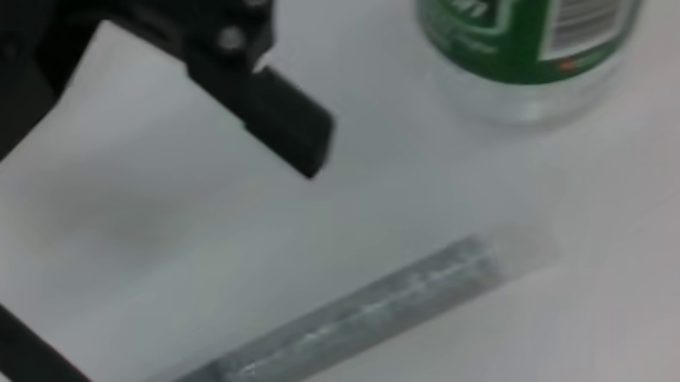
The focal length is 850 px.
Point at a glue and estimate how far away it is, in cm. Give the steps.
Position in the image: (325, 337)
Opposite edges: (312, 311), (338, 363)
Apparent size = √((338 - 312)² + (363 - 311)²) = 58 px
Real size ≈ 1.5 cm
Distance = focal length · real size / apparent size = 850 · 1.5 / 58 = 22.0 cm
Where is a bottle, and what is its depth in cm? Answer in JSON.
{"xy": [537, 6], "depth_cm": 19.1}
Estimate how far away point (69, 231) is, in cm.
26.4
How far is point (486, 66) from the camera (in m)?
0.219
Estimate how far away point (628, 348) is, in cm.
22.1
